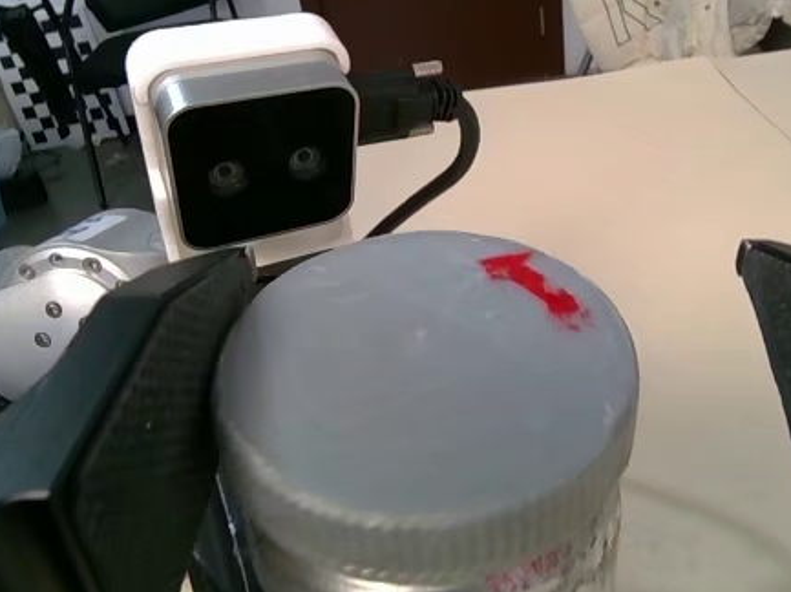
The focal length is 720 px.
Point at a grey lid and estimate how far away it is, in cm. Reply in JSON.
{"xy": [426, 397], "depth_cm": 7.9}
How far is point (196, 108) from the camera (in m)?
0.138
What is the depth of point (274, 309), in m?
0.087
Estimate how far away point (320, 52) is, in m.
0.156
